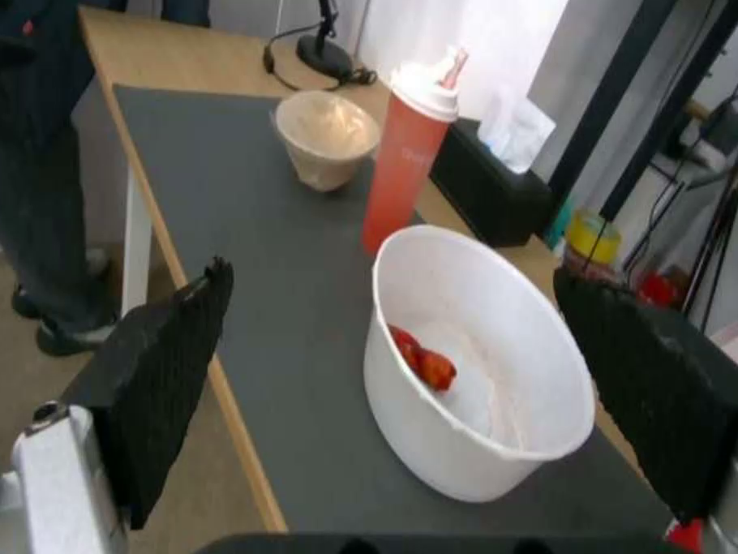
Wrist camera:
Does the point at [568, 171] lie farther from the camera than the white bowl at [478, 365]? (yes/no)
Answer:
yes
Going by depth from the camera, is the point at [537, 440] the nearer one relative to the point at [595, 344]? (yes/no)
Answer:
no
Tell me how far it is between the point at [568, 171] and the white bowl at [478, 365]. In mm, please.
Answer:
roughly 563 mm
